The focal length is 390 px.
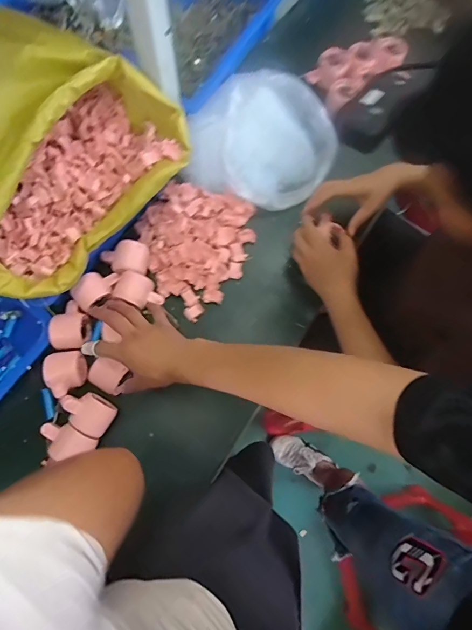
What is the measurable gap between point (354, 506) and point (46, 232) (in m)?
0.735

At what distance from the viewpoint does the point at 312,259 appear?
0.617m

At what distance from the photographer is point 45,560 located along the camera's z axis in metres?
0.206

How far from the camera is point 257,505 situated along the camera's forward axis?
572mm

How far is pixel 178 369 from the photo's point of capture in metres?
0.469

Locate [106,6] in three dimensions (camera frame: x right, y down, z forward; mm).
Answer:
(-253, -606, 768)

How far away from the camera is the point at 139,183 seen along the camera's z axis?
0.634 metres

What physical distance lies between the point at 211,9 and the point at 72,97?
1.522ft

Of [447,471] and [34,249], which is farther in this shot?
[34,249]

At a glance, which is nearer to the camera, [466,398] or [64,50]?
[466,398]

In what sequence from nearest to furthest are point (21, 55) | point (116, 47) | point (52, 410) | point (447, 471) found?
point (447, 471)
point (21, 55)
point (52, 410)
point (116, 47)

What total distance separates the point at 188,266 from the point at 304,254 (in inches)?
7.84

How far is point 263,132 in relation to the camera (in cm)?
70.7

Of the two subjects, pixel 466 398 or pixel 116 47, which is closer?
pixel 466 398

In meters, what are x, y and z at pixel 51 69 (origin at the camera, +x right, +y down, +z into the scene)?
(-0.263, -0.350, 0.557)

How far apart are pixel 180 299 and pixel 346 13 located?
0.735 meters

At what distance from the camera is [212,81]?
0.789 metres

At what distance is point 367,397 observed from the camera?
35.9 cm

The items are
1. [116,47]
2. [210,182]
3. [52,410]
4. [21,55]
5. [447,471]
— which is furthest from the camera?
[116,47]

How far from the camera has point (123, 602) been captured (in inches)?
12.25

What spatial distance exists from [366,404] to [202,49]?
30.60 inches

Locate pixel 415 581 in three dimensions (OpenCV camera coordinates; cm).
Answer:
(25.4, 37.7, 55.5)

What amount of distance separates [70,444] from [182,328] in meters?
0.248
